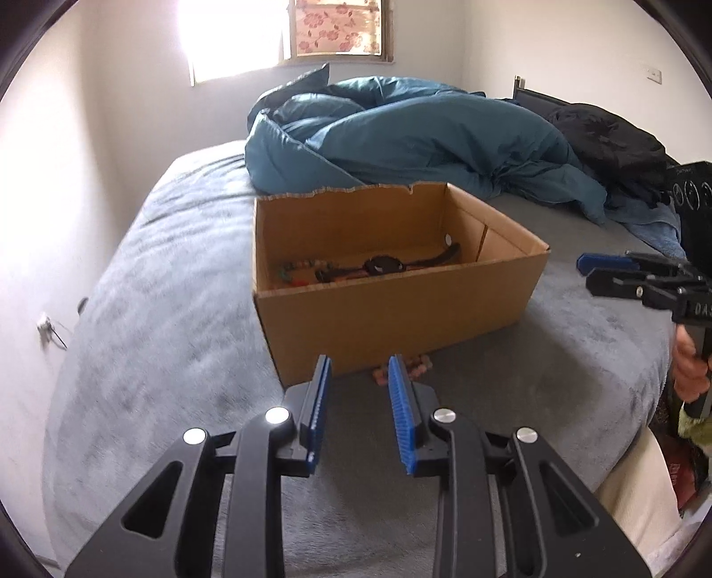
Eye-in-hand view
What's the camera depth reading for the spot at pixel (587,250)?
46.8 centimeters.
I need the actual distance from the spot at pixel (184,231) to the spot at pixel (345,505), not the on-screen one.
56.5 centimeters.
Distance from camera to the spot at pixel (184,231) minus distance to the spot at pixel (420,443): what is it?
41.5 centimeters.
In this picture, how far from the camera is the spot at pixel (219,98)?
124.9 centimeters.
